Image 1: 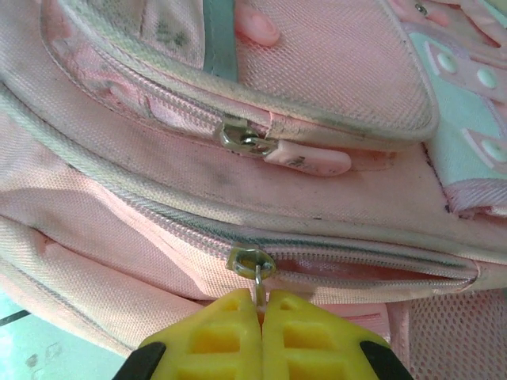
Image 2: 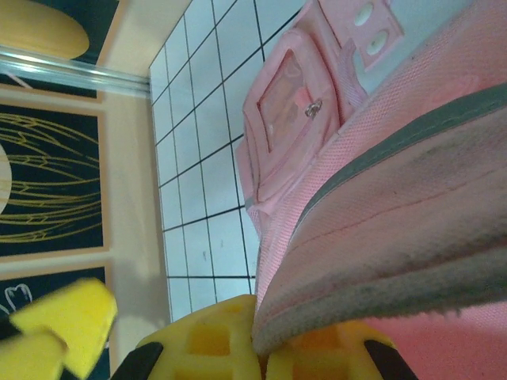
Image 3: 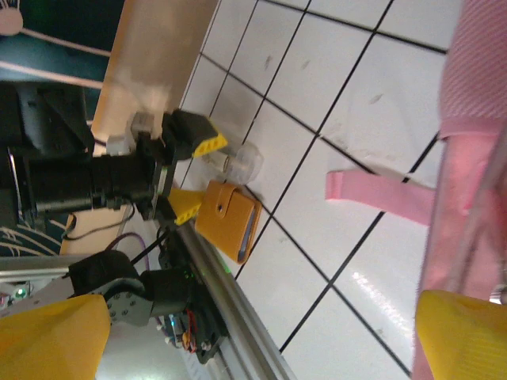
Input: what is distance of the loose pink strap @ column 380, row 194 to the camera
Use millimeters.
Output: 249
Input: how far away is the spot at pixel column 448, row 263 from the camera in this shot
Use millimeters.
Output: 172
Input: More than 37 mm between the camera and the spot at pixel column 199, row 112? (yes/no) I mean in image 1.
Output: yes
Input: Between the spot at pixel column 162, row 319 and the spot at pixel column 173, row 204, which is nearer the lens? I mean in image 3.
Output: spot at pixel column 173, row 204
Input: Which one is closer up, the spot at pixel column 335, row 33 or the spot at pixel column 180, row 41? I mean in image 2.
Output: spot at pixel column 335, row 33
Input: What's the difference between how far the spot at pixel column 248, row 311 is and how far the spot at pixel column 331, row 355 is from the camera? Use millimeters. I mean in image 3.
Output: 88
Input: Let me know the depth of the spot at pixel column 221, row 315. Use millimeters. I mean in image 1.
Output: 75
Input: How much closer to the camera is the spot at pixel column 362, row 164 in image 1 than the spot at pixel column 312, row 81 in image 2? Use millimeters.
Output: 117
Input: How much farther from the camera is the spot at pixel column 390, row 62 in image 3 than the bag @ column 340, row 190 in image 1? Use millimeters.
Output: 144
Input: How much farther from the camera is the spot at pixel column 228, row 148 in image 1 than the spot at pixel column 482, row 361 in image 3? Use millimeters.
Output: 29
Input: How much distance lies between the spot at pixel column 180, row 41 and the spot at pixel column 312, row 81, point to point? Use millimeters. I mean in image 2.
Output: 476
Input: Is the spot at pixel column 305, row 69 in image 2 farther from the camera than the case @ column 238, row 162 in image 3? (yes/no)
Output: no
